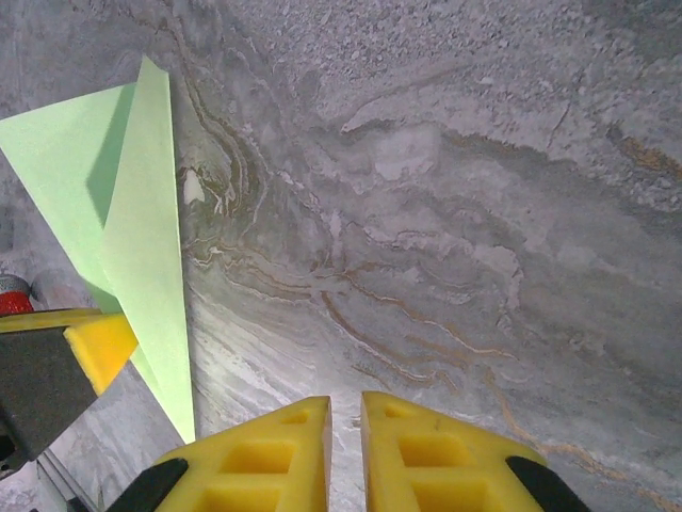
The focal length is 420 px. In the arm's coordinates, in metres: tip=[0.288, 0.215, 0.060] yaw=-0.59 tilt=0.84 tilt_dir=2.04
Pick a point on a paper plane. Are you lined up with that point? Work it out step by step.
Paper plane: pixel (144, 234)
Where the gripper would land if it went straight down: (450, 364)
Gap right in the picture: about -0.192 m
Gap up in the picture: about 0.041 m
Picture right, in the arm's axes = (cos(yaw), sin(yaw)) = (cos(-0.59), sin(-0.59)) = (0.831, -0.556)
Picture up, in the arm's axes = (-sin(yaw), cos(yaw)) = (0.556, 0.831)
Move = gap right * picture right + gap up * picture up = -0.192 * (0.831, -0.556) + 0.041 * (0.556, 0.831) = (-0.137, 0.141) m
New position = tip + move = (0.288, 0.215) + (-0.137, 0.141) = (0.151, 0.356) m
Length of the move = sqrt((-0.137)^2 + 0.141^2) = 0.197 m
Lined up (within 0.02 m)? 0.197 >= 0.02, so no
